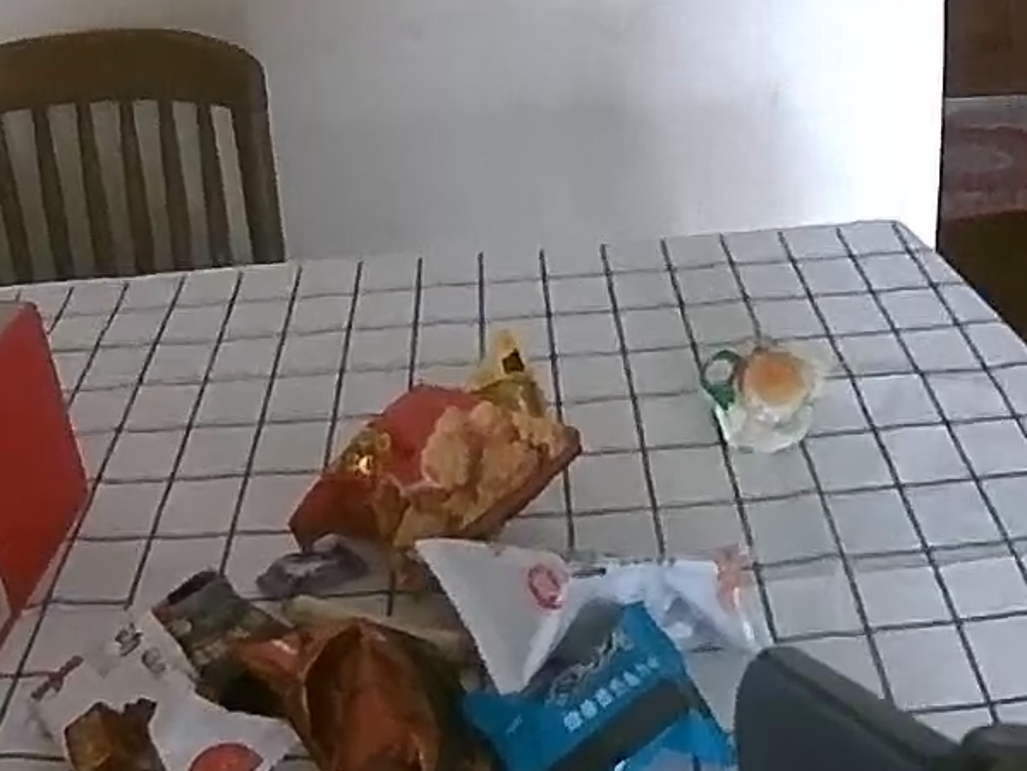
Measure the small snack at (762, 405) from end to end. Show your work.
Real size ≈ 5.2 cm
Edge pixels: (762, 340), (762, 454)
Size in pixels = 454 - 340 = 114 px
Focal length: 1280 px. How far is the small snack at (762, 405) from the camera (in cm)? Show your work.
Distance = focal length * real size / size in pixels = 1280 * 5.2 / 114 = 58.4 cm
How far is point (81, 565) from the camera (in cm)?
55.8
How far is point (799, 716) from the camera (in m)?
0.11
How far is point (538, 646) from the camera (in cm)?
40.4
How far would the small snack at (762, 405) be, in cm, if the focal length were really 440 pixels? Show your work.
Distance = focal length * real size / size in pixels = 440 * 5.2 / 114 = 20.1 cm
